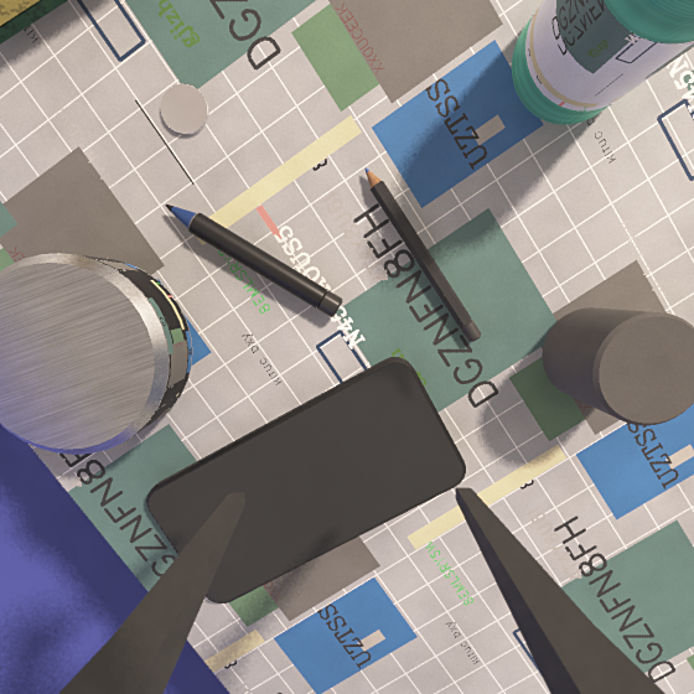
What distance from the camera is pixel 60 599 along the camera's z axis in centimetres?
54.4

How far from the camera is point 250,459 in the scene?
0.665ft

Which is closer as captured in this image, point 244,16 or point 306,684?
point 244,16

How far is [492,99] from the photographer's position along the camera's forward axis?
0.187m

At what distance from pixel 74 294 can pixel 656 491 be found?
0.943ft

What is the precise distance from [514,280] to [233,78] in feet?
0.522

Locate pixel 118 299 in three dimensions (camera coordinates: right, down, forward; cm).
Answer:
(-9.1, -1.9, 16.5)

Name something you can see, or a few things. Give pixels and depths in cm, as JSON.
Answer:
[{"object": "phone", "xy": [315, 477], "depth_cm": 20.4}, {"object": "pencil", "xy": [423, 257], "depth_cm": 19.1}, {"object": "coin", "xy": [185, 109], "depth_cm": 18.7}, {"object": "can", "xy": [87, 352], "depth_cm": 16.8}, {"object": "pen", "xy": [258, 260], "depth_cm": 18.7}, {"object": "cylinder", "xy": [623, 362], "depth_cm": 15.8}]

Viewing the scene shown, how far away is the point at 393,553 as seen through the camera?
0.218m

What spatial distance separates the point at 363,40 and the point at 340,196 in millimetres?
67

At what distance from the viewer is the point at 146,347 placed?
168 millimetres

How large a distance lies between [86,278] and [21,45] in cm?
11.7

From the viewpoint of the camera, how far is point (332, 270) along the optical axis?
19.8 cm

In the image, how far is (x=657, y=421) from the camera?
16.1cm

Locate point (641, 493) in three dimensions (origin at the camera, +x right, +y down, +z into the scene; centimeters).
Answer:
(15.1, 7.5, 21.3)

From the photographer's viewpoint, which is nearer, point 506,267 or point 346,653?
point 506,267

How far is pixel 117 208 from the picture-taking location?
0.638ft

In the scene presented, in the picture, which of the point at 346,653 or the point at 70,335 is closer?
the point at 70,335
